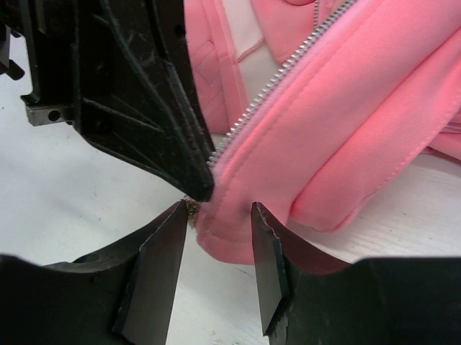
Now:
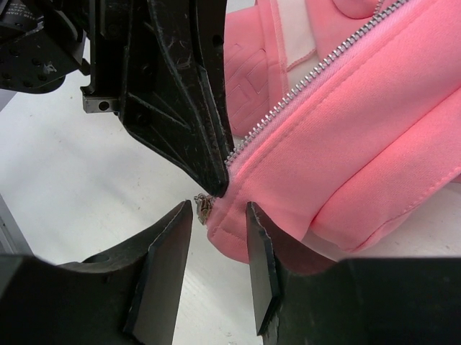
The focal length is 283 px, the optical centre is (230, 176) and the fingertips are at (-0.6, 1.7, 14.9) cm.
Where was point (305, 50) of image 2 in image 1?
[253, 40]
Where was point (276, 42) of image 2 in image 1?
[224, 33]
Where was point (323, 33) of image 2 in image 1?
[269, 22]
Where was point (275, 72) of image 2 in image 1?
[226, 63]
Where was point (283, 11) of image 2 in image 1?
[226, 1]
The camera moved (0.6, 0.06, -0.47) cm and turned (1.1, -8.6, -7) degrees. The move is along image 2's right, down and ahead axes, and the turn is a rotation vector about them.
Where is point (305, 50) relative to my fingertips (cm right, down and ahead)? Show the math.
Same point in image 1: (253, 40)
Lens distortion: small
Without the rotation = (253, 40) rotated by (-1.1, 8.6, 7) degrees = (313, 49)
Parallax in x = 313 - 305 = 8 px, too small to triangulate
Depth by eye ≈ 27.9 cm
Right of the camera ≈ 7.4 cm
Down from the camera ≈ -12.6 cm
Offset = (right, down, depth) - fingertips = (7.4, -12.6, 27.9) - (-0.6, 1.7, 14.9) = (8.0, -14.3, 13.0) cm
Between the fingers? no
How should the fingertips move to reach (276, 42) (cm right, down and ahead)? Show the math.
Same point in image 1: (224, 33)
Lens distortion: small
Without the rotation = (224, 33) rotated by (-1.1, 8.6, 7) degrees = (284, 41)
Parallax in x = 284 - 276 = 8 px, too small to triangulate
Depth by eye ≈ 29.3 cm
Right of the camera = (x - centre x) × depth / focal length = (276 - 230) × 29.3 / 283 = 4.8 cm
Down from the camera = (y - centre y) × depth / focal length = (42 - 176) × 29.3 / 283 = -13.9 cm
Offset = (right, down, depth) - fingertips = (4.8, -13.9, 29.3) - (-0.6, 1.7, 14.9) = (5.4, -15.6, 14.4) cm
Between the fingers? no
